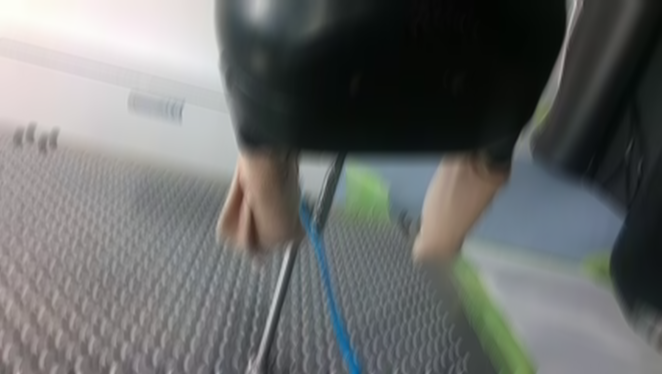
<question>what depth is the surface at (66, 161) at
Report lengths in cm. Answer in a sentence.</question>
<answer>It's 56.8 cm away.</answer>
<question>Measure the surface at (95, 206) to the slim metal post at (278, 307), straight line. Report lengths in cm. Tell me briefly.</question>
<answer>Somewhere around 27.8 cm.</answer>
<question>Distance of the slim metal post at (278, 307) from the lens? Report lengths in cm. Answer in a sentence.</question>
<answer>The camera is 30.9 cm from the slim metal post at (278, 307).</answer>
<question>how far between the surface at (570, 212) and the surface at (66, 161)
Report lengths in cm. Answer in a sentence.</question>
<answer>They're about 87.8 cm apart.</answer>
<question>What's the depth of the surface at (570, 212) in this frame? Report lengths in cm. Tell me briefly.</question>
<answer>Looks like 94.9 cm.</answer>
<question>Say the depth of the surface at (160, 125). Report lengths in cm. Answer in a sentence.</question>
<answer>I'd estimate 105.6 cm.</answer>
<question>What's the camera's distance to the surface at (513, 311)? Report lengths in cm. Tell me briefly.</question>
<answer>About 52.8 cm.</answer>
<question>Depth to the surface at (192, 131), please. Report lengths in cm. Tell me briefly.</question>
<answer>Roughly 107.0 cm from the viewpoint.</answer>
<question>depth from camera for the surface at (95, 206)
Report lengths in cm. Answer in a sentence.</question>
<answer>Its depth is about 48.4 cm.</answer>
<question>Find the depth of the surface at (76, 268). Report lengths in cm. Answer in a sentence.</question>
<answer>I'd say 37.6 cm.</answer>
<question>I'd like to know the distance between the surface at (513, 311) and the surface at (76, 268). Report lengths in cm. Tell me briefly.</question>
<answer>Roughly 43.6 cm in a straight line.</answer>
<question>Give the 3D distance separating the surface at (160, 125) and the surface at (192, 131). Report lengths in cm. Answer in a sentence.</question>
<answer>I get 7.1 cm.</answer>
